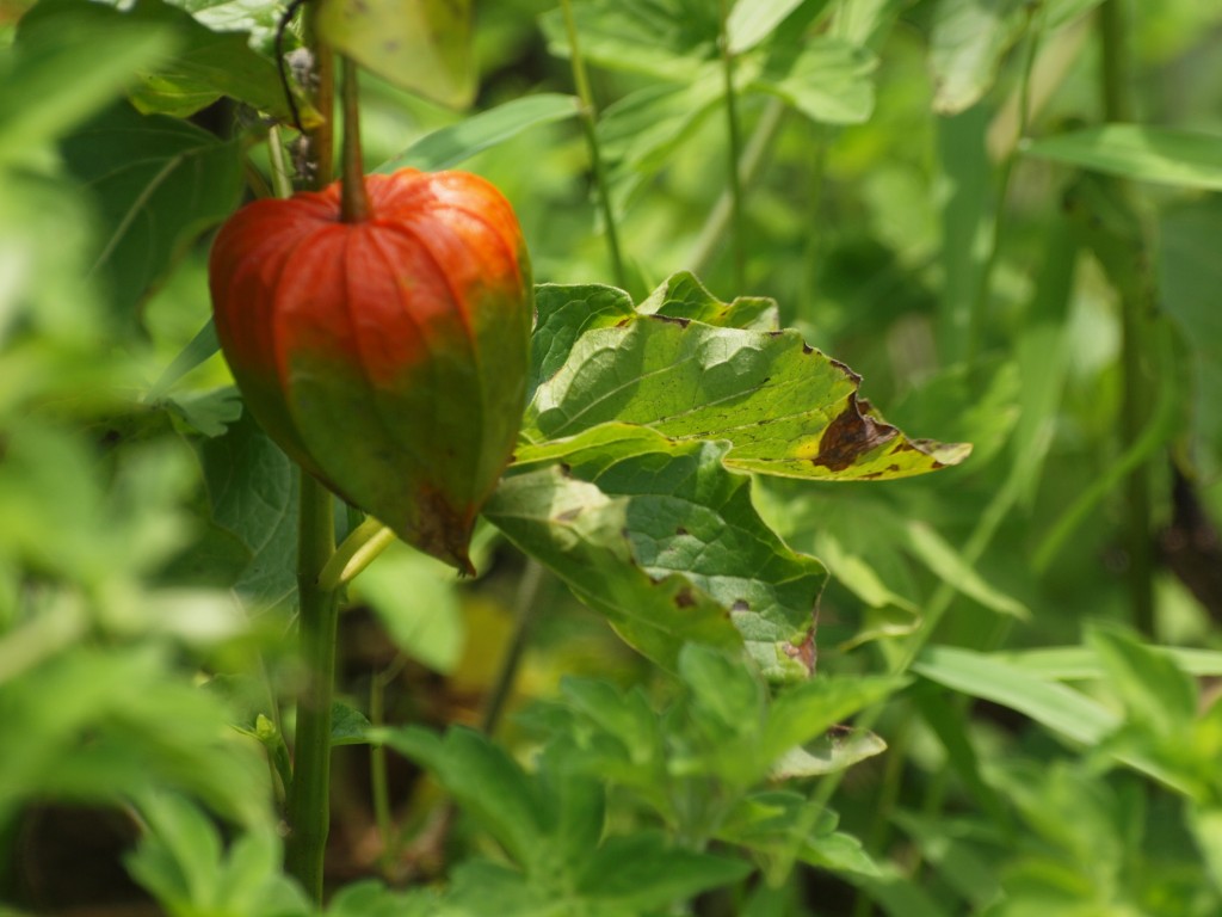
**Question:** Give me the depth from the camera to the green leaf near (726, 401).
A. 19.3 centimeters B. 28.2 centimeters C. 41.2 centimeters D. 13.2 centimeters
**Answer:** B

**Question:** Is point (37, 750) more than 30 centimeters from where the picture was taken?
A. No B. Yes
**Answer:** A

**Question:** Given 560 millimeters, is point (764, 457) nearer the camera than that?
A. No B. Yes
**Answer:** B

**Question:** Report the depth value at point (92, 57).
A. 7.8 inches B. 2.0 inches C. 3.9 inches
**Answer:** A

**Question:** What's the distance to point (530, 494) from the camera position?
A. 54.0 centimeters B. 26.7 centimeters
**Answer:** B

